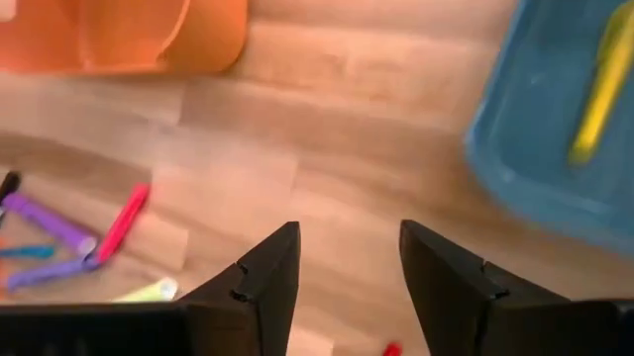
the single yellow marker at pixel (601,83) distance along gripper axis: 0.086 m.
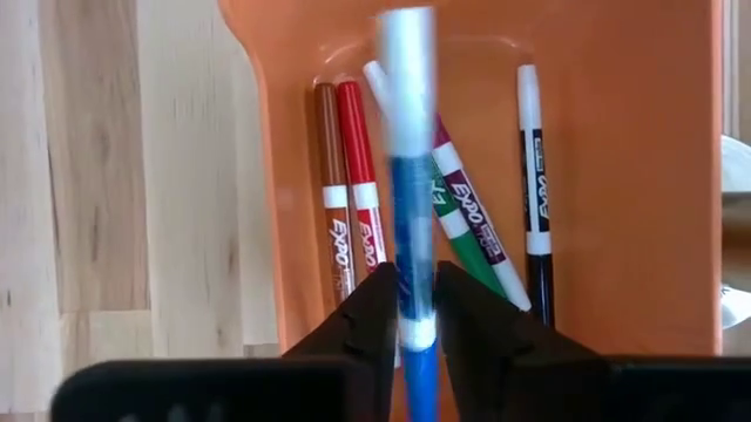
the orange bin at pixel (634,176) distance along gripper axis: 0.043 m.
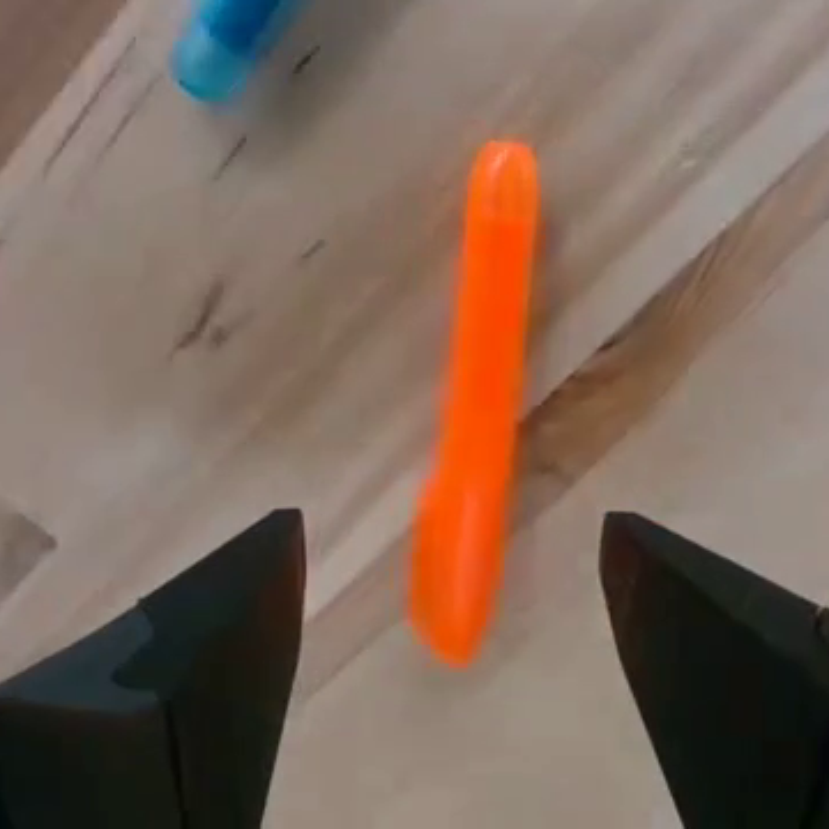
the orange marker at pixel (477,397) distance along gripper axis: 0.018 m.
